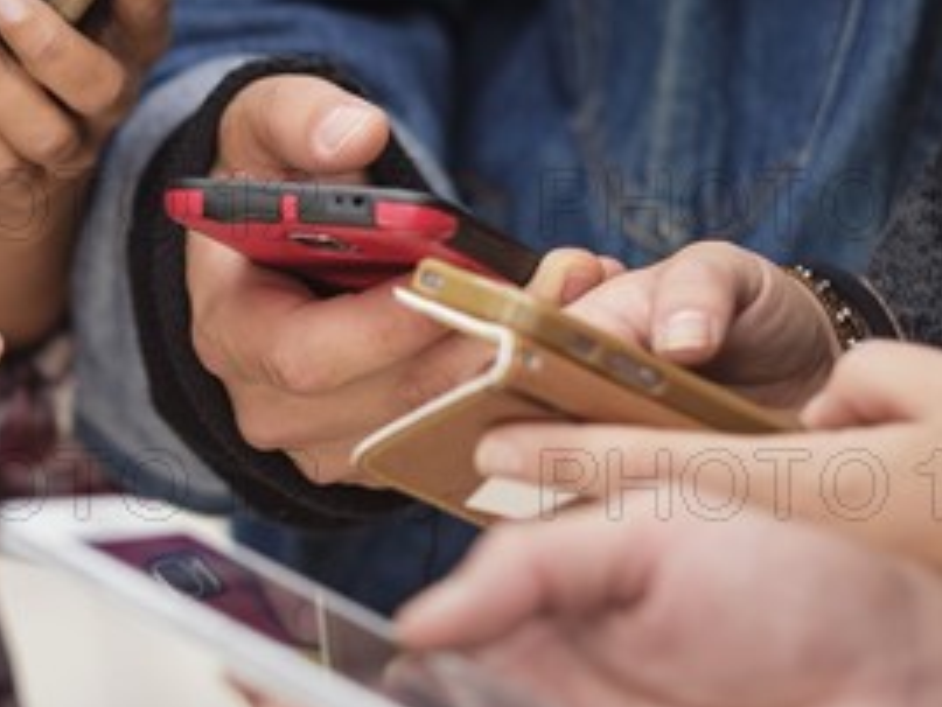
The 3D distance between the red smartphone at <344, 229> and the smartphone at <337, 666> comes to 16.8 centimeters.
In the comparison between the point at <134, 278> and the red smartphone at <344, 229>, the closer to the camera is the red smartphone at <344, 229>.
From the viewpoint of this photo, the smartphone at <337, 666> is 74.6 centimeters away.
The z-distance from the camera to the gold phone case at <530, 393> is 80.8 centimeters.
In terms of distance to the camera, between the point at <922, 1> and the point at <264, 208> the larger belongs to the point at <922, 1>.
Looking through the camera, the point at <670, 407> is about 81.0 centimeters away.
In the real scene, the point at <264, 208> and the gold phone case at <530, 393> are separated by 12.2 centimeters, point to point.
